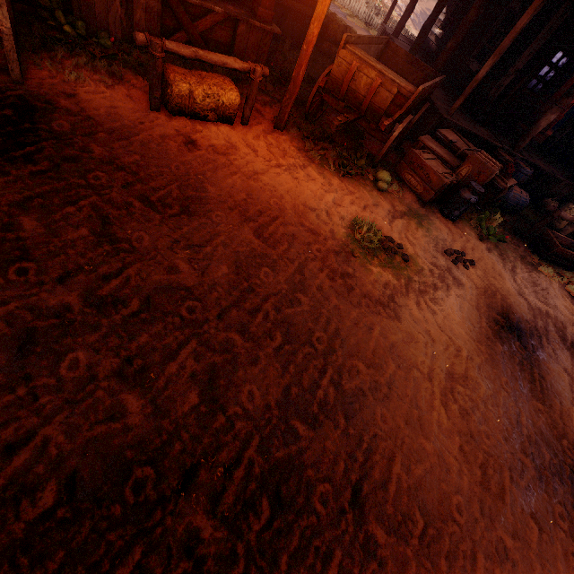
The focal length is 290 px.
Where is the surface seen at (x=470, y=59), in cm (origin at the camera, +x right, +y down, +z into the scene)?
(612, -758, 957)

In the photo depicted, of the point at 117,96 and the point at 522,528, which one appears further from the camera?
the point at 117,96

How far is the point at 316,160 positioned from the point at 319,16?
2.00 meters

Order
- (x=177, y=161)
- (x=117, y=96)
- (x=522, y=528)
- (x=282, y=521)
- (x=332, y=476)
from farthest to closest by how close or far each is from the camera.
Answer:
(x=117, y=96) → (x=177, y=161) → (x=522, y=528) → (x=332, y=476) → (x=282, y=521)

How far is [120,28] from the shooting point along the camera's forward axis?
4918 mm

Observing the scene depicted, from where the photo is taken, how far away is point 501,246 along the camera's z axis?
6.41 meters

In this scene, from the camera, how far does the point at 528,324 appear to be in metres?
4.98

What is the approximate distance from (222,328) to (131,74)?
4.76m

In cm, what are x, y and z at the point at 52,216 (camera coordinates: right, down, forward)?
(-229, -69, 280)

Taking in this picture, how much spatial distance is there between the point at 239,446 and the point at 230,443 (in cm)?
8

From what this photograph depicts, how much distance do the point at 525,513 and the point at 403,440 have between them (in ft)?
4.83

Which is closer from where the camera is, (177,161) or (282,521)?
(282,521)

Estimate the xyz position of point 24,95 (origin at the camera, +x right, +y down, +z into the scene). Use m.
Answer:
(-3.27, -2.39, 3.58)

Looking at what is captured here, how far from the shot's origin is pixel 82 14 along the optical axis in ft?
15.1

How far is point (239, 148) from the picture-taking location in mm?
4723

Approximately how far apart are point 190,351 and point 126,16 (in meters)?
5.90

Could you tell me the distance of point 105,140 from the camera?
12.0 ft

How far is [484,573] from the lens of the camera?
96.0 inches

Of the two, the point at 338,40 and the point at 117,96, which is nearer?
the point at 117,96

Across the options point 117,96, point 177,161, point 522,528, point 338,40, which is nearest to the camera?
point 522,528

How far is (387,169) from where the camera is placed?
6.48 metres

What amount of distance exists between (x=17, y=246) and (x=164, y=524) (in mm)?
2563

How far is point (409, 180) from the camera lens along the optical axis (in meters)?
6.26
